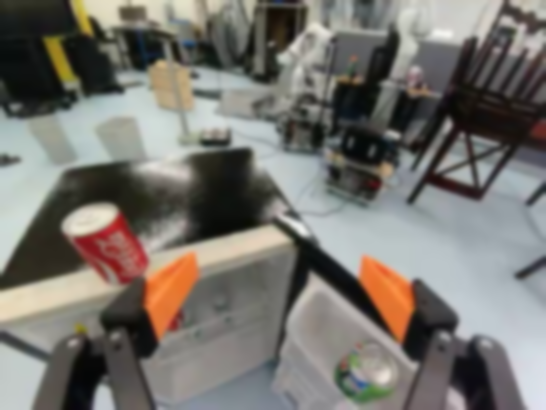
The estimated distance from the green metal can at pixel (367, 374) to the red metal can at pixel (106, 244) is 0.38 metres.
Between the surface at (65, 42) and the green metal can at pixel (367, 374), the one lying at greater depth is the surface at (65, 42).
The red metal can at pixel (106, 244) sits 0.25 metres from the camera.
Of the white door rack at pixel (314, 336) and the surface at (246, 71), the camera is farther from the surface at (246, 71).
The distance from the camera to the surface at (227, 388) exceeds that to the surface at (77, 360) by 0.72 metres.
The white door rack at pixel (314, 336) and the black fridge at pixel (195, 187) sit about 0.40 metres from each other.
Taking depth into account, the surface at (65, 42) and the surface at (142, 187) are 5.17 metres apart.
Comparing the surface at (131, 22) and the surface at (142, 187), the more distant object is the surface at (131, 22).
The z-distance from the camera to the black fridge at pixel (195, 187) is 0.47 metres.
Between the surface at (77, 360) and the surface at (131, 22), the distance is 7.61 metres.
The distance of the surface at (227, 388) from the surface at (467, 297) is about 1.41 metres.
